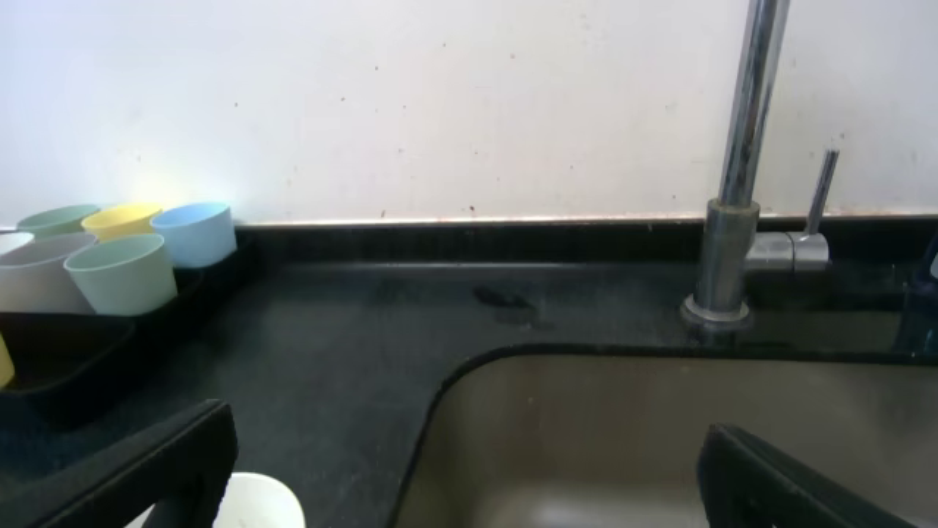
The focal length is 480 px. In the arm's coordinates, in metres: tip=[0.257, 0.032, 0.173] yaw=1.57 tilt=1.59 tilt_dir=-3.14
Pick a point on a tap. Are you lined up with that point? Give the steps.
Tap: pixel (733, 191)
Where the gripper would land if lowered vertically: below the image
Gap right in the image ≈ 0.182 m
Gap up in the image ≈ 0.266 m
Image right, in the arm's axes = (cos(yaw), sin(yaw)) = (cos(1.57), sin(1.57)) = (0.001, 1.000)
Image up, in the arm's axes = (-sin(yaw), cos(yaw)) = (-1.000, 0.001)
Move = gap right × image right + gap up × image up = 0.182 × (0.001, 1.000) + 0.266 × (-1.000, 0.001) = (-0.266, 0.182) m
Goal = tip + move = (0.257, 0.032) + (-0.266, 0.182) = (-0.009, 0.214) m
Length of the move = √((-0.266)² + 0.182²) = 0.322 m
Lined up (within 0.02 m)? 0.322 ≥ 0.02, so no
